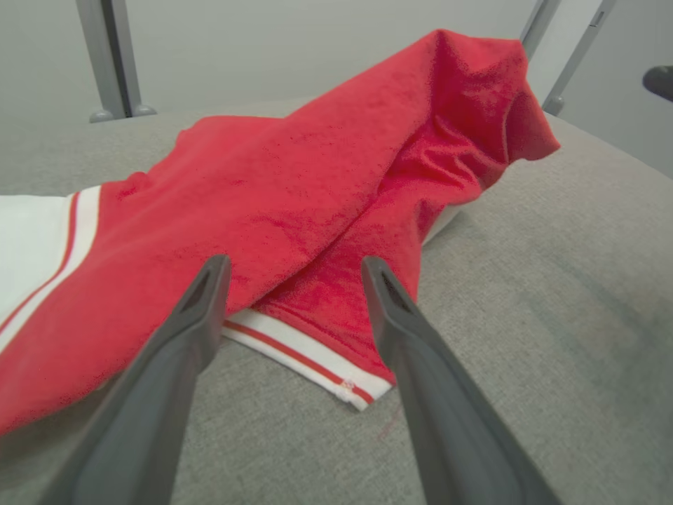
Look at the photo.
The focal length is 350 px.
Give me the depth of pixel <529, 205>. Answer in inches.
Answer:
11.7 inches
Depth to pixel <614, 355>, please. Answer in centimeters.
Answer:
21.1 centimeters
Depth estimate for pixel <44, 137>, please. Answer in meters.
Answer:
0.257 meters
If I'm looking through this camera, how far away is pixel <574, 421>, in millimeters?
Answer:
177 millimeters
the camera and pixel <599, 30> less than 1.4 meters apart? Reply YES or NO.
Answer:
YES
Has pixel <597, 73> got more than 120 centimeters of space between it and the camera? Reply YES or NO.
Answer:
NO
